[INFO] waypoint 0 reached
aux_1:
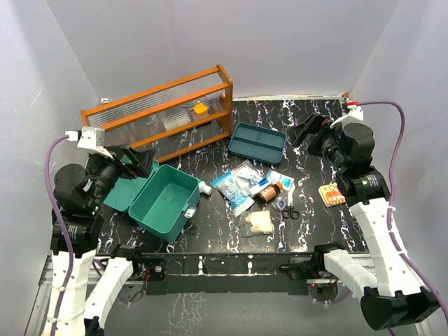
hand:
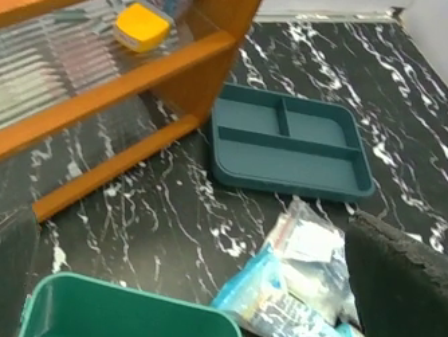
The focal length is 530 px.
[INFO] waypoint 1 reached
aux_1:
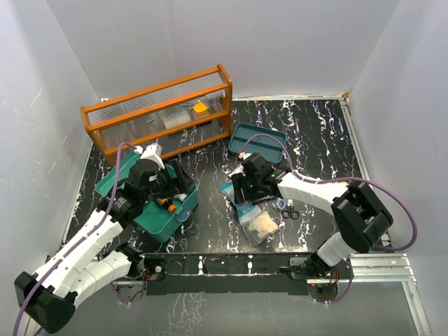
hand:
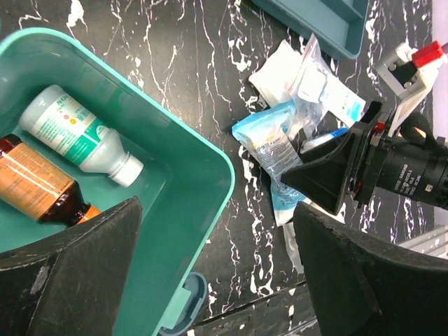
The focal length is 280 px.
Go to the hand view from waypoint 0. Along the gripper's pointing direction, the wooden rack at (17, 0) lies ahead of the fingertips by 17.6 cm.
